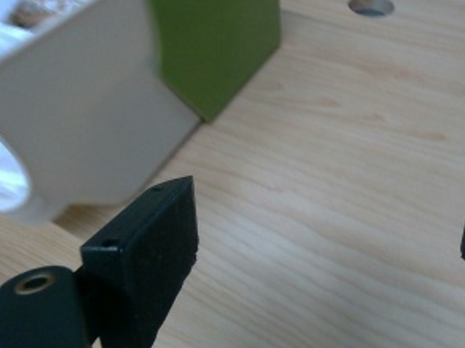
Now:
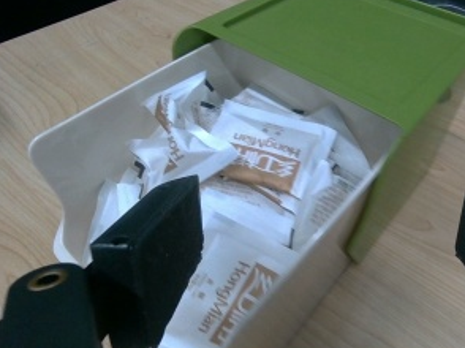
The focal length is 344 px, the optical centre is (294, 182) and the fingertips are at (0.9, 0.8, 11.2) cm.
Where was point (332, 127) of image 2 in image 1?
out of view
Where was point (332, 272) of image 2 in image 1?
[178, 126]
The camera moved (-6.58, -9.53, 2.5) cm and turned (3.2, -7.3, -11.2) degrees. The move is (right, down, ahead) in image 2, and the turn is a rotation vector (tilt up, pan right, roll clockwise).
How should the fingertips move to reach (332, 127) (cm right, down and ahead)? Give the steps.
Match in image 1: out of view, so can't triangulate
Depth by eye ≈ 19.5 cm
Right of the camera = (x - centre x) * depth / focal length = (332 - 294) * 19.5 / 344 = 2.2 cm
Down from the camera = (y - centre y) * depth / focal length = (127 - 182) * 19.5 / 344 = -3.1 cm
From the fingertips = (right, down, depth) - fingertips = (2.2, -3.1, 19.5) - (0.9, 0.8, 11.2) = (1.3, -3.9, 8.3) cm
If I closed now, would that point be between the fingertips? no
